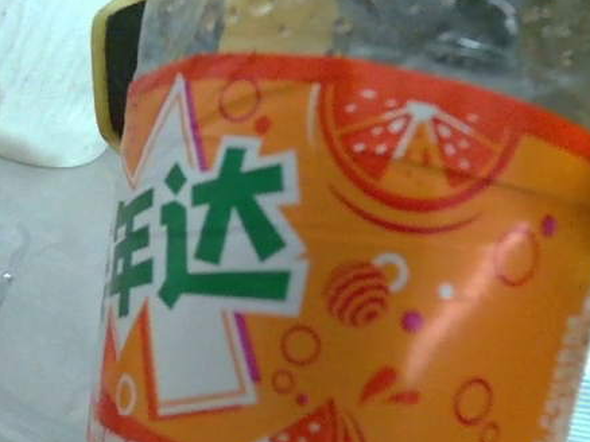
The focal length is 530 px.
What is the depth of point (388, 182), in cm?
5.2
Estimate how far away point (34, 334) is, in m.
0.388
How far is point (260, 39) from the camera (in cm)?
5.6
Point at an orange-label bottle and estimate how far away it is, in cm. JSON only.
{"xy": [363, 254], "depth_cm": 5.2}
